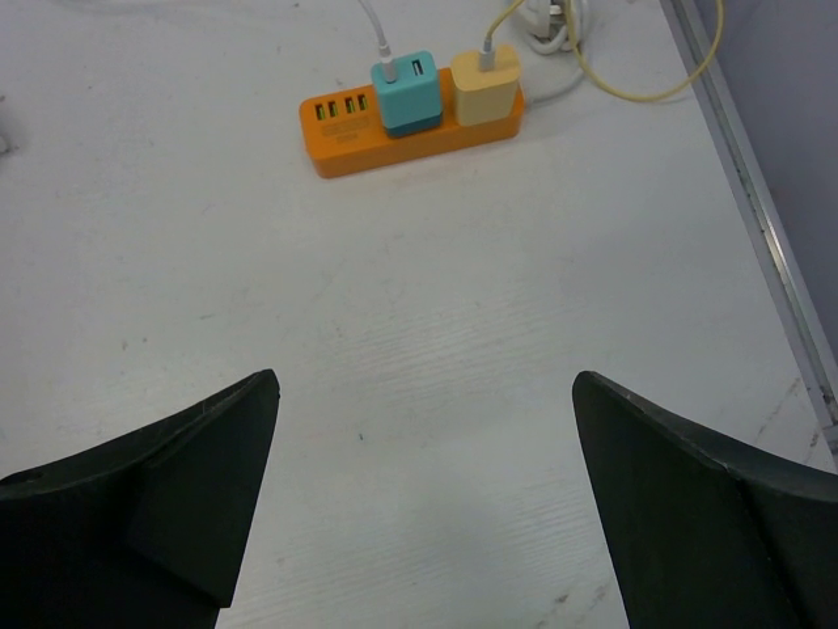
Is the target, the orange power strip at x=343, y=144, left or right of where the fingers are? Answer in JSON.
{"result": "left"}
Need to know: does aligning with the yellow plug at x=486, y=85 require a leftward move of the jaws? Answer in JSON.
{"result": false}
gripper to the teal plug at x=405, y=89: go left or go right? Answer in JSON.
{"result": "left"}
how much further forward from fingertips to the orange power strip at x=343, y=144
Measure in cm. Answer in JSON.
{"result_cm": 24.2}
